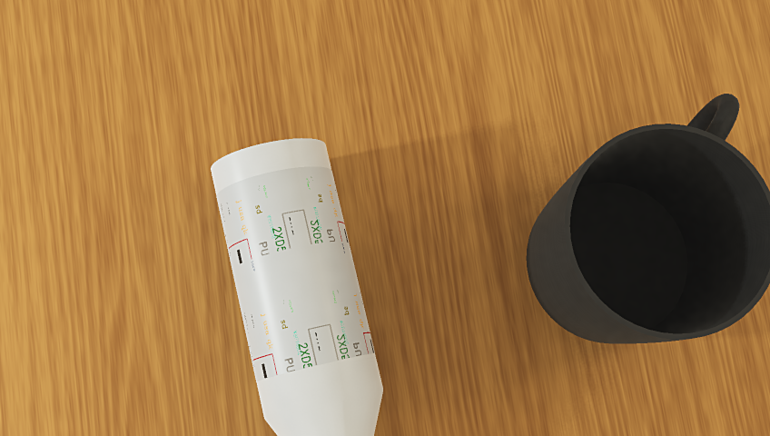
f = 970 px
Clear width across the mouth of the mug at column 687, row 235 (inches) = 3.7
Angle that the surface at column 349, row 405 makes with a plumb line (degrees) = 56
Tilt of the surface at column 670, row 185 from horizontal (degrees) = 88
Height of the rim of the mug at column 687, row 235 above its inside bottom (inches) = 4.1
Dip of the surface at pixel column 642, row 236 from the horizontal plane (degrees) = 0
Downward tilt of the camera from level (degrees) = 80
